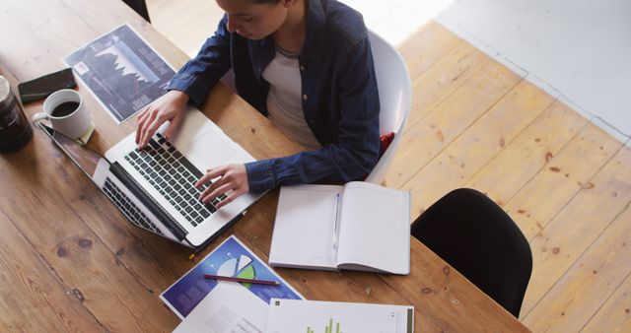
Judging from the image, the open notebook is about 0.3 m long.
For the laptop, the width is 0.3 m.
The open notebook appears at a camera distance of 2.0 m.
